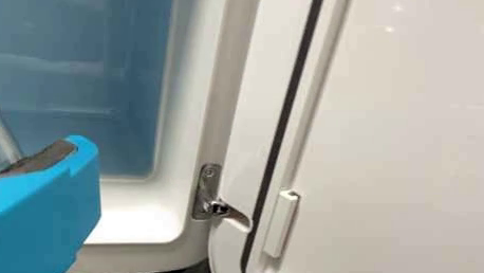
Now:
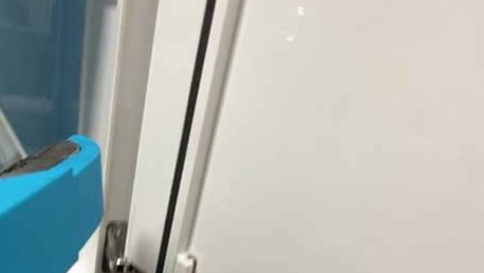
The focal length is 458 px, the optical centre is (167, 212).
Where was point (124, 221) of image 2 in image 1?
[218, 163]
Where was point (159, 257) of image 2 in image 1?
[258, 196]
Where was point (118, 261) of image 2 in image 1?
[213, 203]
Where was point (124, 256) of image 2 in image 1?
[217, 198]
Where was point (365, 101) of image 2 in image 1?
out of view
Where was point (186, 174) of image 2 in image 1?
[297, 106]
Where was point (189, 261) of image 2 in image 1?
[294, 197]
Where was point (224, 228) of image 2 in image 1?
[337, 160]
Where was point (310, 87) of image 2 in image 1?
[452, 0]
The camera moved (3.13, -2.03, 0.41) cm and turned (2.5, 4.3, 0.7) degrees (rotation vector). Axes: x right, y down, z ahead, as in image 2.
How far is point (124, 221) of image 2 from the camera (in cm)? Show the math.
Same point in image 1: (218, 163)
Lens distortion: small
Without the rotation = (218, 163) rotated by (-2.5, -4.3, -0.7) degrees = (183, 183)
Disparity in x = 183 - 124 = 59 px
Pixels from centre = 183 - 167 = 16 px
Depth = (focal length * move right - pixels from centre * move ahead) / disparity = (458 * 3.13 - 16 * 0.41) / 59 = (1433.54 - 6.56) / 59 = 1426.98 / 59 = 24.2 cm
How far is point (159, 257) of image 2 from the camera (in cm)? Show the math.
Same point in image 1: (258, 196)
Lens distortion: small
Without the rotation = (258, 196) rotated by (-2.5, -4.3, -0.7) degrees = (223, 215)
Disparity in x = 223 - 159 = 64 px
Pixels from centre = 223 - 167 = 56 px
Depth = (focal length * move right - pixels from centre * move ahead) / disparity = (458 * 3.13 - 56 * 0.41) / 64 = (1433.54 - 22.96) / 64 = 1410.58 / 64 = 22.0 cm
